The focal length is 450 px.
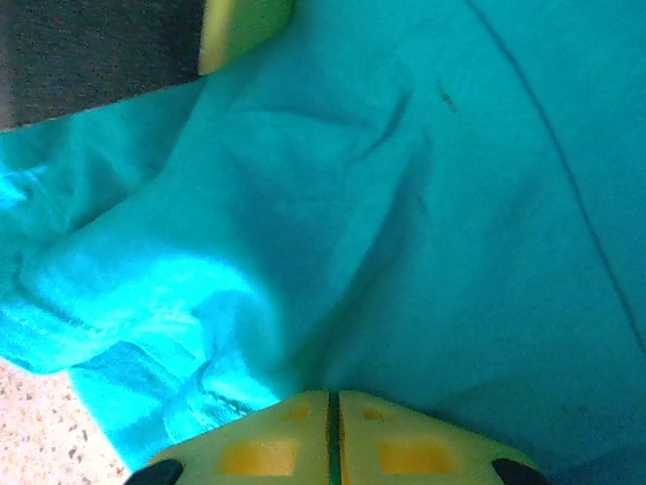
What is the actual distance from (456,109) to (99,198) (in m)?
0.10

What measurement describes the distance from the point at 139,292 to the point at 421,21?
0.08 metres

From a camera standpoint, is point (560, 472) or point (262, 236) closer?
point (560, 472)

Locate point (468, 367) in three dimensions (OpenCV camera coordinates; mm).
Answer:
(27, 23, 84)

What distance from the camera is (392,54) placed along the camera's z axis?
0.294ft

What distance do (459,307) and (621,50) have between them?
52mm

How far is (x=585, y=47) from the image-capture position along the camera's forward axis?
7.7 cm

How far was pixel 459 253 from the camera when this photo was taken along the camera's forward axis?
8.5 centimetres

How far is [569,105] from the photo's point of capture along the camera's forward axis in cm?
7.8

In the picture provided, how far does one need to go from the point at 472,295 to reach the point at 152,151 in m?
0.09

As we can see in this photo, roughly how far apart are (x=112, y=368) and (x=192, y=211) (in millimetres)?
61

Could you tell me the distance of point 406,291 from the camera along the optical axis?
8.9 cm

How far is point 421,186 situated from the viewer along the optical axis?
0.291 ft

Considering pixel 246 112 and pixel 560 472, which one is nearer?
pixel 560 472

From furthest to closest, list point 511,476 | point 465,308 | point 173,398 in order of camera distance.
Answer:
point 173,398 → point 465,308 → point 511,476

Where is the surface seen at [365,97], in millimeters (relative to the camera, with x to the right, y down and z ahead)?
(9, -30, 93)

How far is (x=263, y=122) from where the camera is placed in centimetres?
10.0

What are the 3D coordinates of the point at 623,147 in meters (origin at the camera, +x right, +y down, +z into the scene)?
(0.051, -0.016, 0.076)

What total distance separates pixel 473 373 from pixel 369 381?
0.066 ft

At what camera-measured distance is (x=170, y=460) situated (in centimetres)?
6.4

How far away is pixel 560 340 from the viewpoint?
0.08 metres

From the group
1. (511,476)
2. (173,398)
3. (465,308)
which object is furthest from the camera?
(173,398)

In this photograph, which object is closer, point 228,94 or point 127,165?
point 228,94
